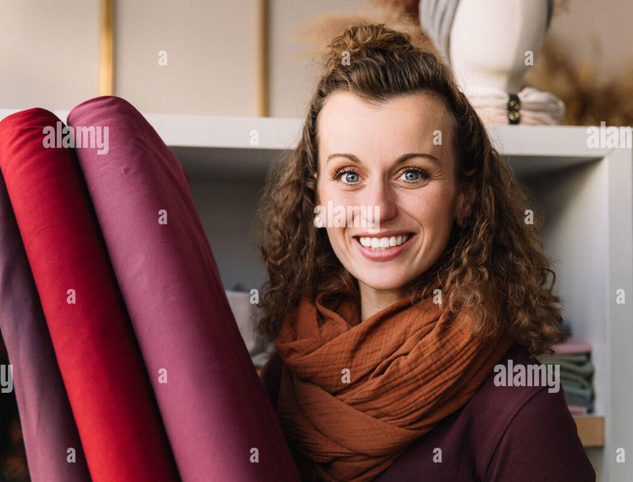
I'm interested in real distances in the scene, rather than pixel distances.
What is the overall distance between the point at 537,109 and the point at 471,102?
0.09m

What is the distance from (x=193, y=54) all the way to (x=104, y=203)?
2.79 ft

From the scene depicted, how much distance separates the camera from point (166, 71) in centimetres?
119

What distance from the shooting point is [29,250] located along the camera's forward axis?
398 millimetres

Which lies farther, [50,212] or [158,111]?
[158,111]

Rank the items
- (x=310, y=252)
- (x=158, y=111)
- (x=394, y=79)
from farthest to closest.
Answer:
(x=158, y=111), (x=310, y=252), (x=394, y=79)

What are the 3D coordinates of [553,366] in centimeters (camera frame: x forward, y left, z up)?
(80, -30, -16)

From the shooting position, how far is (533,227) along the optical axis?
764 mm

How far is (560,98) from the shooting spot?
1.39m

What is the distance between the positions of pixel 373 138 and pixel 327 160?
0.06m

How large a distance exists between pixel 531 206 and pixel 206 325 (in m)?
0.67

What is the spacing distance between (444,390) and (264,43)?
850mm

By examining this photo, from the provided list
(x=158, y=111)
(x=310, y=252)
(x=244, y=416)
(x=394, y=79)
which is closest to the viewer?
(x=244, y=416)

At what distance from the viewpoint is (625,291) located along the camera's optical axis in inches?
31.5

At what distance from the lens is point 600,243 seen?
0.82 m

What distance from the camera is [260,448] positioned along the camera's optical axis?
1.29ft

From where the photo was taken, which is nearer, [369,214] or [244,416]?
[244,416]

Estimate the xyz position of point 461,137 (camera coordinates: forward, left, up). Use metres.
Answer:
(0.62, -0.14, 0.10)

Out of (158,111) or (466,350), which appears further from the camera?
(158,111)

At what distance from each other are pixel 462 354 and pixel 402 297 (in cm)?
9

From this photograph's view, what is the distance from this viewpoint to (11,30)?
117cm

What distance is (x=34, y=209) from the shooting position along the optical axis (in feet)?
1.30

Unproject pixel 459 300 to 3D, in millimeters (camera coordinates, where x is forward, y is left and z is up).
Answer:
(586, -130, -54)
